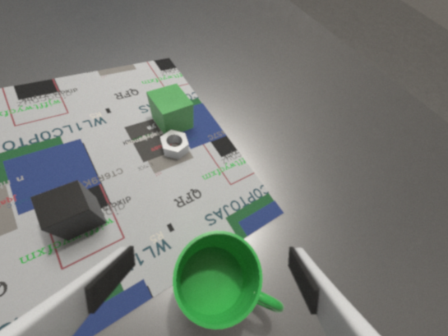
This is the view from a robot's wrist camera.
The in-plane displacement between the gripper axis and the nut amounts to 8.6 centimetres left and 6.8 centimetres up.
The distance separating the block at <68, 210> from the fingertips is 20.1 centimetres.
